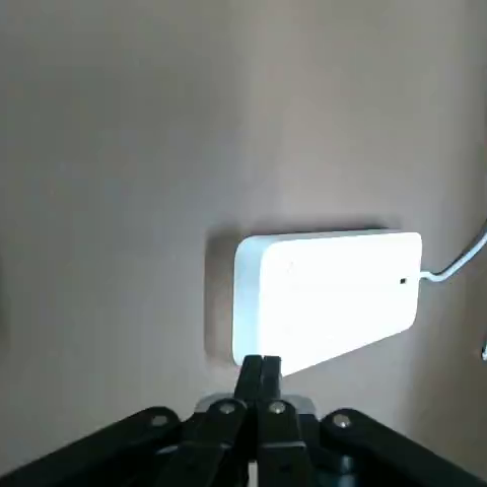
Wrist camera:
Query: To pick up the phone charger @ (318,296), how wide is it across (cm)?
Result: That'd be about 8.8 centimeters.
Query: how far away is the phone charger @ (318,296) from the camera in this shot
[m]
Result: I'd estimate 0.262 meters.
